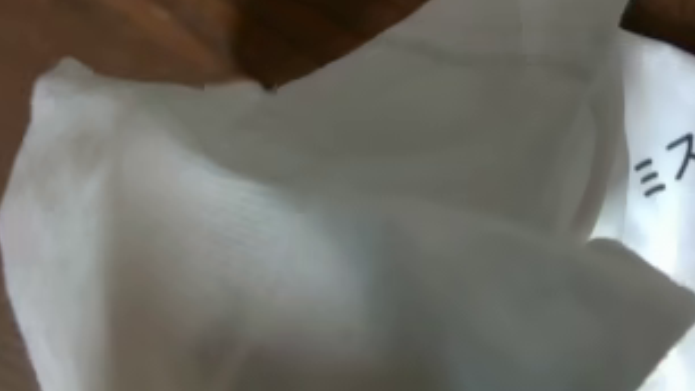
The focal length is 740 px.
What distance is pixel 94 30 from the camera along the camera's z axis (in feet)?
0.849

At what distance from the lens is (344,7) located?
25.0 cm

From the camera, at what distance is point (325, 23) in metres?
0.251

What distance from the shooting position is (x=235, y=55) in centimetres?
25.5

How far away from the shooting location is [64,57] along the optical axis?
0.260 metres
